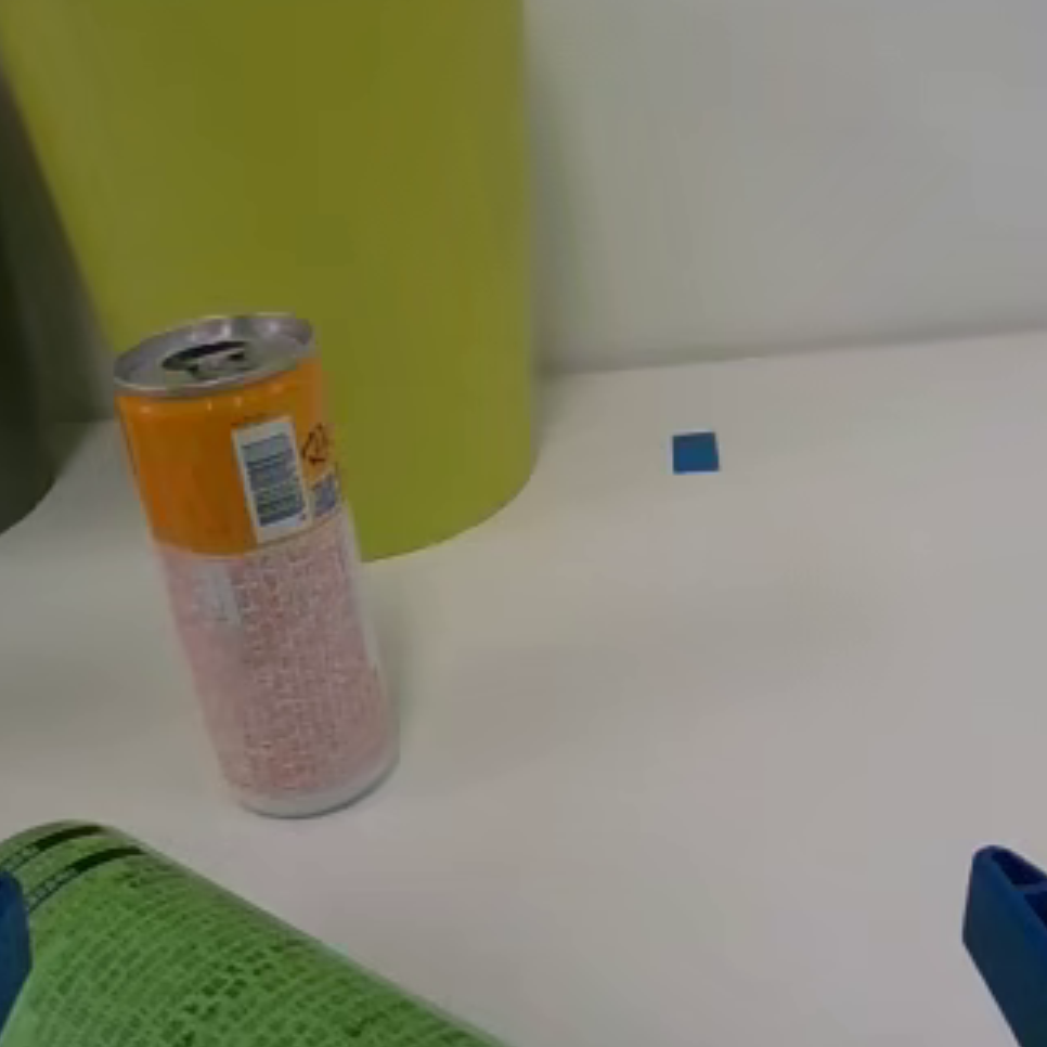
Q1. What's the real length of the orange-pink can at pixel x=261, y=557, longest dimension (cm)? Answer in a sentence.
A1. The longest side of the orange-pink can at pixel x=261, y=557 is approximately 13.8 cm.

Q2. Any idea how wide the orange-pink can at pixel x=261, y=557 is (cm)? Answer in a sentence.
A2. Edge to edge, the orange-pink can at pixel x=261, y=557 spans 4.9 cm.

